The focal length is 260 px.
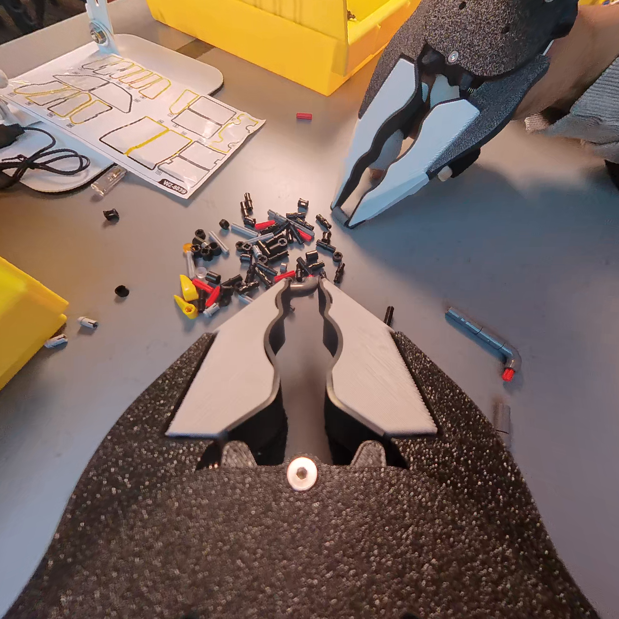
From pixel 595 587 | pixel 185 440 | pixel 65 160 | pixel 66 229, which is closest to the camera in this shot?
pixel 185 440

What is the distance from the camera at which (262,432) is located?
0.07 m

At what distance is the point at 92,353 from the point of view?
0.528 ft

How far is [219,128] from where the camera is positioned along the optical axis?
255 mm

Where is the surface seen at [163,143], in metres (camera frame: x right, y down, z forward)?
(-0.132, -0.150, 0.235)

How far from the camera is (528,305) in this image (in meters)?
0.20

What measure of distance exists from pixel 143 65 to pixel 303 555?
1.398 feet

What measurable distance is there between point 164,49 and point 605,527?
1.813ft

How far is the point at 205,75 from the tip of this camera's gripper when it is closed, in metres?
0.30

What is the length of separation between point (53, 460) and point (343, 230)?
232 millimetres

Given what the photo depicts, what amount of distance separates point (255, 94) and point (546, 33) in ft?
0.83

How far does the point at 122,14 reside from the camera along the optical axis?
13.15 inches

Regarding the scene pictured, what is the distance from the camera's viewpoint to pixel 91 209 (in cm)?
20.6

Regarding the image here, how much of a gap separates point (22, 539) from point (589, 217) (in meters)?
0.45

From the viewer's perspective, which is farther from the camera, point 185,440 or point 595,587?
point 595,587

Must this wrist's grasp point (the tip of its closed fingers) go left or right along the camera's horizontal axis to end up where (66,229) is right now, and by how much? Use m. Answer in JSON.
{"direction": "left", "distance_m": 0.184}

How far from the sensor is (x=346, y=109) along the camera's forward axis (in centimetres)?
28.3

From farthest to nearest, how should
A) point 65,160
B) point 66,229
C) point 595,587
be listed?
1. point 65,160
2. point 66,229
3. point 595,587

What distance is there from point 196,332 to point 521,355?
0.22 m

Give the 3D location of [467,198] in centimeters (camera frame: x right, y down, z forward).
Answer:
(14.5, -10.1, 23.8)

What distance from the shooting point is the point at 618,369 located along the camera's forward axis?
177 millimetres

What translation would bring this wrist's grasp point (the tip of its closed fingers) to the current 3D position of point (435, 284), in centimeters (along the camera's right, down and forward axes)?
(9.6, -0.5, 4.5)

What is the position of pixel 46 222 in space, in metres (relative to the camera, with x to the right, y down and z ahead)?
(-0.200, -0.066, 0.198)

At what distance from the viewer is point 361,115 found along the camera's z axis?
0.19m

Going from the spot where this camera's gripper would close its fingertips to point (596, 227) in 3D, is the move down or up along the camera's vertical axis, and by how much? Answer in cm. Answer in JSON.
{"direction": "up", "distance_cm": 5.9}

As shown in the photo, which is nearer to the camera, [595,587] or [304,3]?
[595,587]

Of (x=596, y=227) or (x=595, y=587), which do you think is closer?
(x=595, y=587)
